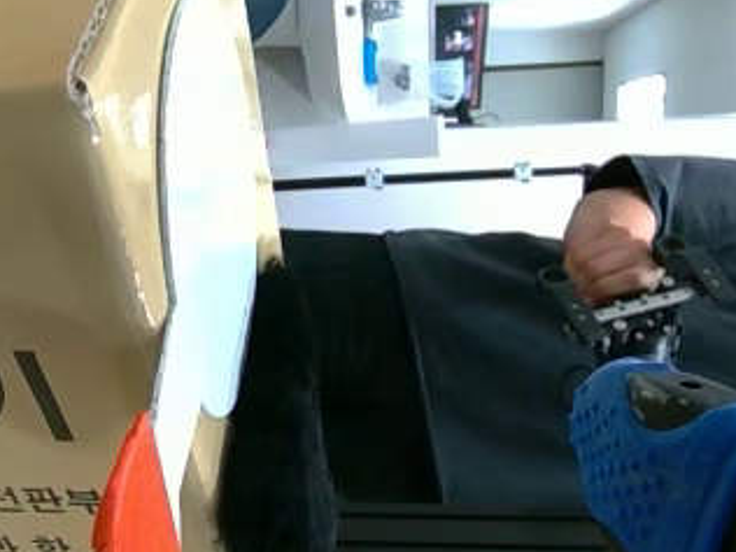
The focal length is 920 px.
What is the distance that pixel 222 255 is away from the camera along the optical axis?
5.81 inches

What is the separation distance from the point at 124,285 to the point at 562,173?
6.066 ft

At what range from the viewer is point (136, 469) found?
0.098m

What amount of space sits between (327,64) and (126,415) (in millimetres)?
2117

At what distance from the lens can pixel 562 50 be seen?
2.714 metres

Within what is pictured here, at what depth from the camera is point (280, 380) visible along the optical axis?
0.171 m

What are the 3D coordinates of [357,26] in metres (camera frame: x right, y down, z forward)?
(-0.031, -0.613, 2.337)

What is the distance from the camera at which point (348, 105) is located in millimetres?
2232

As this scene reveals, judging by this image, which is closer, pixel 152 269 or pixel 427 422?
pixel 152 269

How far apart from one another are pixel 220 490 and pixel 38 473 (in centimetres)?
3.0

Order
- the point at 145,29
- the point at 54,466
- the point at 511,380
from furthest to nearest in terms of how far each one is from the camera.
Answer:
the point at 511,380
the point at 54,466
the point at 145,29

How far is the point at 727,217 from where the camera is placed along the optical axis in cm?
98.4

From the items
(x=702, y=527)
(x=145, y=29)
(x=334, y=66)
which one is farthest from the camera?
(x=334, y=66)

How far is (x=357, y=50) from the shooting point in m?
2.335

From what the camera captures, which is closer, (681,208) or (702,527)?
(702,527)

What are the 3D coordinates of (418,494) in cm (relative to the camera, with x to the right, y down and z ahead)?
(5.3, 23.6, 97.3)

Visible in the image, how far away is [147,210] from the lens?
0.371 ft

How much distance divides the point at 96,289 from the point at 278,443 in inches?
2.46

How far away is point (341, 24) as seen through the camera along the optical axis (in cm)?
218.2

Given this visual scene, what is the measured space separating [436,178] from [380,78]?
630 mm

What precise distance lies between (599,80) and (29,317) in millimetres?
2742

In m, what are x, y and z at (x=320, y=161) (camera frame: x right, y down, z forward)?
(-0.122, -0.280, 2.307)

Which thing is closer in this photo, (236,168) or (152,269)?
(152,269)
